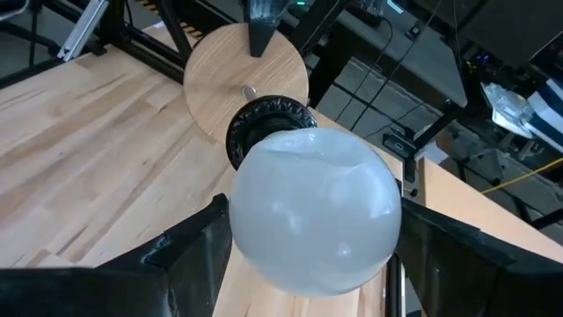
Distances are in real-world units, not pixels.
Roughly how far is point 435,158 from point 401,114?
0.524m

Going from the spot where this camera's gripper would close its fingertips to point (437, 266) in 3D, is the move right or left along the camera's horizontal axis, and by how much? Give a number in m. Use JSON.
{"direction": "right", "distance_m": 0.030}

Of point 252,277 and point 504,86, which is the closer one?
point 252,277

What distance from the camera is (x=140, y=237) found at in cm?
39.5

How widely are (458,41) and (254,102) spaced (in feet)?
4.476

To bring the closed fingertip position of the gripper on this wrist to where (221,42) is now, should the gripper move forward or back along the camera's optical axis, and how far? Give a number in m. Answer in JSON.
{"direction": "forward", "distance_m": 0.185}

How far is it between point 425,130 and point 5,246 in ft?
8.760

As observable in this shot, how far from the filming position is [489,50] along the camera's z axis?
2366 millimetres

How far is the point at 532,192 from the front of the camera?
299.7 centimetres

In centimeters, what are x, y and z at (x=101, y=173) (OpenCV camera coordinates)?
(-27.9, 2.1, 42.6)

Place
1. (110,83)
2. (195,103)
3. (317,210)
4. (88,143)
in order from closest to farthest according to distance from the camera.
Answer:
(317,210)
(195,103)
(88,143)
(110,83)

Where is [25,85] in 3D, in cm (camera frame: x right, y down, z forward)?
(-42.7, -12.1, 46.1)

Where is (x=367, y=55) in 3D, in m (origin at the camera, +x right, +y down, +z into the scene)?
(0.227, -0.293, 0.801)

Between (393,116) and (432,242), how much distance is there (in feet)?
9.346

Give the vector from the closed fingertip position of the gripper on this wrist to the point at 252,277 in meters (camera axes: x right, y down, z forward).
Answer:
(-0.062, 0.160, 0.320)

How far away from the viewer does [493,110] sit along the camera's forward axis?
178.2cm

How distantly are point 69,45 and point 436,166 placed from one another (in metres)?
1.031

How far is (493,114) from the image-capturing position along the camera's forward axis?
5.823 feet

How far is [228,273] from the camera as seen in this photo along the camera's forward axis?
417 millimetres

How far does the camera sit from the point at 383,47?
77.5 centimetres

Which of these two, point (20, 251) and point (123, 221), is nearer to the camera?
point (20, 251)

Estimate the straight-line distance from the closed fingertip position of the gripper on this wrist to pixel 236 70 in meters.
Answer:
0.237

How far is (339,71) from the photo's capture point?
34.38 inches

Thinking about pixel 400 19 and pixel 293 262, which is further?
pixel 400 19

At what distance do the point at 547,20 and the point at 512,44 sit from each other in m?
0.232

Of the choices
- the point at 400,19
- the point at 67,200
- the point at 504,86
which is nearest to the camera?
the point at 67,200

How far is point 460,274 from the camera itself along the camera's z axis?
0.222 ft
